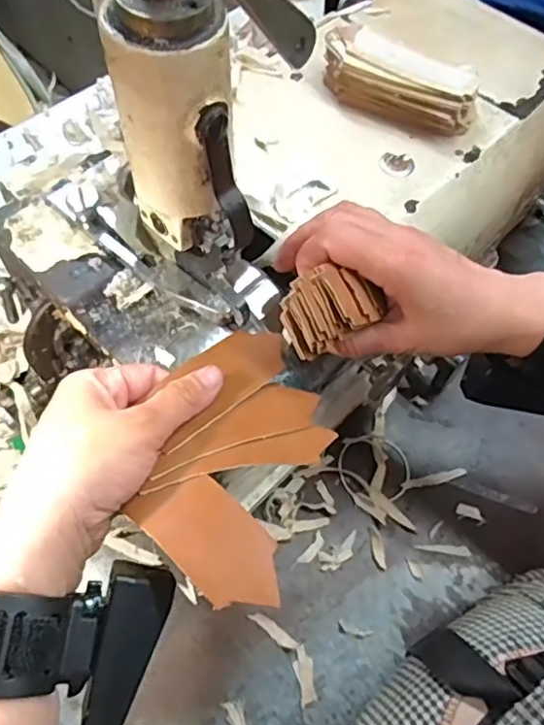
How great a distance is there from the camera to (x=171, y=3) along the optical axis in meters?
0.224

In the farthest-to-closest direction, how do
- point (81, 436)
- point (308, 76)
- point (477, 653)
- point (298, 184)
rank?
point (308, 76) > point (298, 184) > point (477, 653) > point (81, 436)

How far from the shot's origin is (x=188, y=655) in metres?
0.399

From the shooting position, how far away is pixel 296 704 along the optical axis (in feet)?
1.280

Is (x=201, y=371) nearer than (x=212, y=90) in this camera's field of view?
No

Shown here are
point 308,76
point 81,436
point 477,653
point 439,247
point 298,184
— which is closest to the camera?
point 81,436

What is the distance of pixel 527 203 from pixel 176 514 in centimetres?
40.5

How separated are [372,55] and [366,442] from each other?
0.933 ft

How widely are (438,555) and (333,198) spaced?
26.6 centimetres

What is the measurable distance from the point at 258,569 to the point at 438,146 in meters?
0.330

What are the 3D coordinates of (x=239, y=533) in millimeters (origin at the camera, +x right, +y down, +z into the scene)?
(-14, 75, 265)

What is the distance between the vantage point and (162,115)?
0.814 ft

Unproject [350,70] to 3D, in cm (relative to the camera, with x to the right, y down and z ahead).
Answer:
(5.6, -21.0, 43.7)

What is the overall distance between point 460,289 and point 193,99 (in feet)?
0.549

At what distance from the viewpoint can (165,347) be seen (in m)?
0.349

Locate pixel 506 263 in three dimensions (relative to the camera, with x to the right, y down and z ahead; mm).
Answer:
(216, -91, 557)

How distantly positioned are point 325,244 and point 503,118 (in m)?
0.234

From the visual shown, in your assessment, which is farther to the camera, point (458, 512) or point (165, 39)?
point (458, 512)

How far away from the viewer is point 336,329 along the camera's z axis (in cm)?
32.2

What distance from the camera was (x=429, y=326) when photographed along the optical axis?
1.076 feet

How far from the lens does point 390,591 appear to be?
426mm

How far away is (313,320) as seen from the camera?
0.316 m

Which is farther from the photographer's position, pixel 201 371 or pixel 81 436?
pixel 201 371
